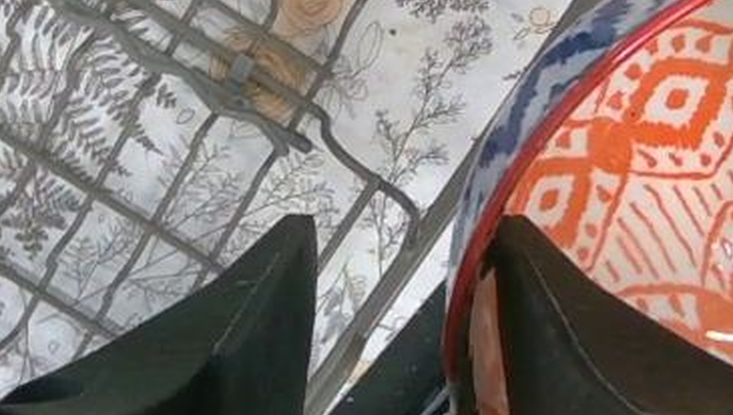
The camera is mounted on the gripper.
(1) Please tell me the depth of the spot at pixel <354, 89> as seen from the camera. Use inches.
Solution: 13.7 inches
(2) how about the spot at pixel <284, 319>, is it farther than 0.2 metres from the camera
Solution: no
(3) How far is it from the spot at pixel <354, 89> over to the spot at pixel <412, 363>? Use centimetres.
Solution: 12.9 centimetres
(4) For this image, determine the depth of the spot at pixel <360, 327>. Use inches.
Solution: 15.3 inches
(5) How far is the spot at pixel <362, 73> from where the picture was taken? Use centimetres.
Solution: 34.5 centimetres
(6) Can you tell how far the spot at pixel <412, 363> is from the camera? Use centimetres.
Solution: 39.6 centimetres
